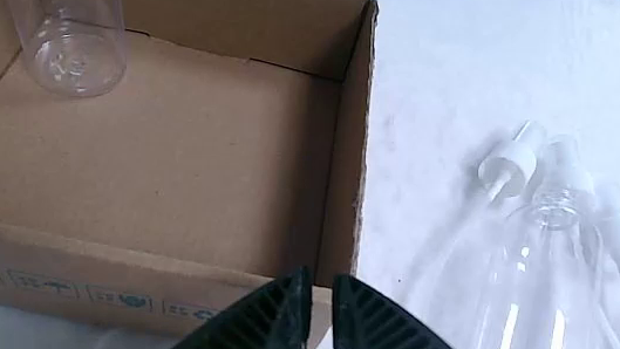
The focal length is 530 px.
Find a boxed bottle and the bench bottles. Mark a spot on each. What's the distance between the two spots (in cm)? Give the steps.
Boxed bottle: pixel (69, 8), depth ~ 26.4 cm
Bench bottles: pixel (544, 314), depth ~ 26.3 cm
Gap across the image ~ 28.1 cm
Depth gap = 26.4 - 26.3 = 0.1 cm
Total distance = sqrt(gap across the image**2 + depth gap**2) = sqrt(28.1**2 + 0.1**2) = 28.1 cm
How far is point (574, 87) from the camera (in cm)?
37.3
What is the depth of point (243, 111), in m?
0.313
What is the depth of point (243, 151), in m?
0.297
